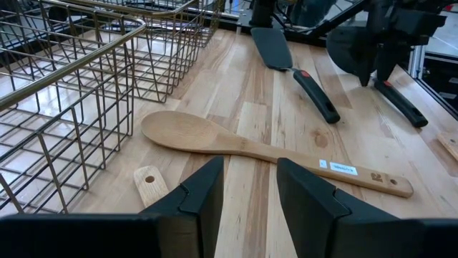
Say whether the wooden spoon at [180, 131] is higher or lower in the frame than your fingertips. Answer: higher
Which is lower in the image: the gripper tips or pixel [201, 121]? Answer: the gripper tips
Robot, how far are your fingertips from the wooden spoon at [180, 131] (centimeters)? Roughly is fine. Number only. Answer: 19
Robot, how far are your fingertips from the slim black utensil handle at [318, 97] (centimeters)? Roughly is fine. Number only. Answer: 29
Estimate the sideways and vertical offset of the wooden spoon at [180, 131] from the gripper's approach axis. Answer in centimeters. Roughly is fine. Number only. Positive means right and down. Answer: [-7, 4]
